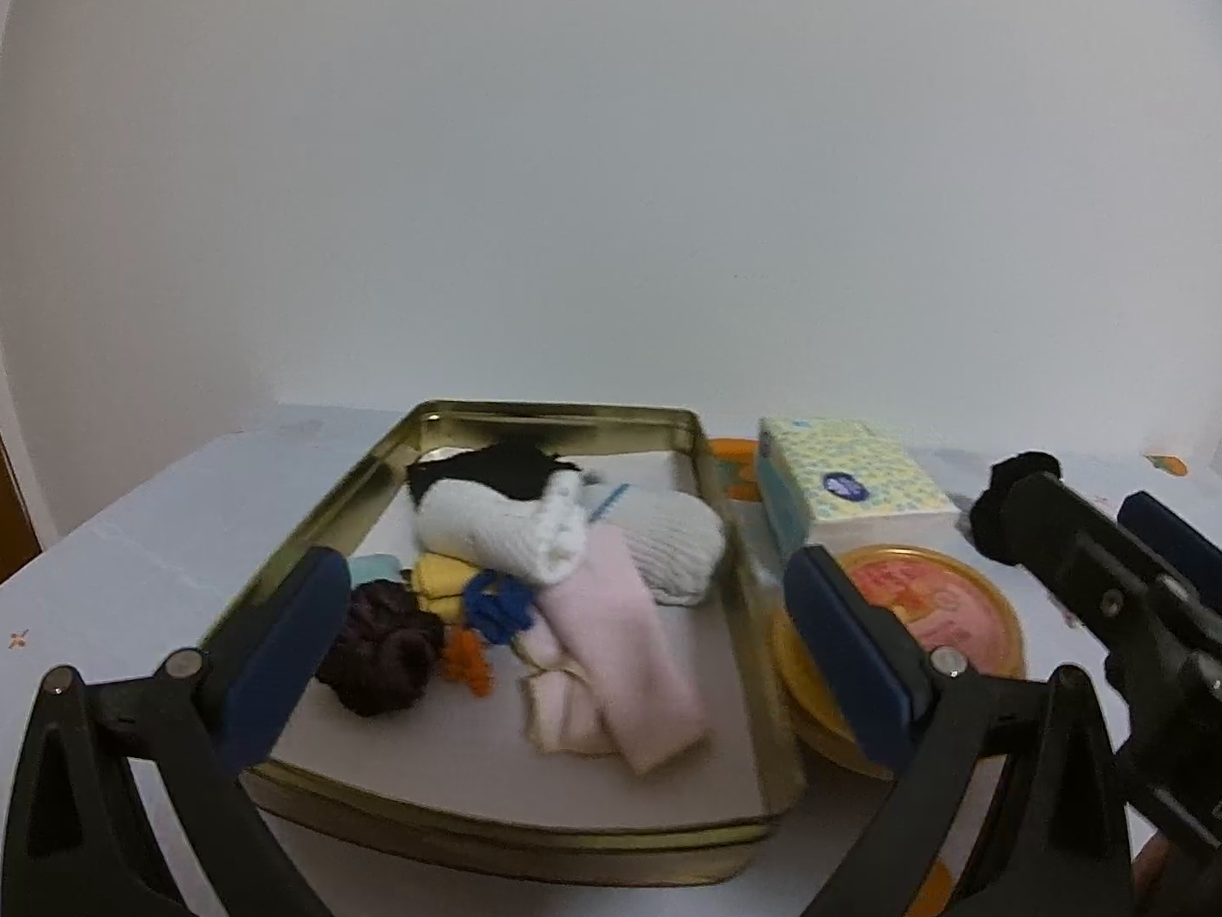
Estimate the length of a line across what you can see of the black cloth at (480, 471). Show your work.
Real size: about 10.4 cm
Opposite edges: (408, 475), (577, 466)
Size in pixels = sqrt((577 - 408)^2 + (475 - 466)^2) = 169 px
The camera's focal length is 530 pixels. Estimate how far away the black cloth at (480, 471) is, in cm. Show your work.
Depth = focal length * real size / size in pixels = 530 * 10.4 / 169 = 32.6 cm
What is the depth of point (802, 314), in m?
0.379
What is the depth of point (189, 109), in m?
0.381
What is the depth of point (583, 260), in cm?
39.4
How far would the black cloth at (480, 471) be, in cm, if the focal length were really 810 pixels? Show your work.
Depth = focal length * real size / size in pixels = 810 * 10.4 / 169 = 49.8 cm
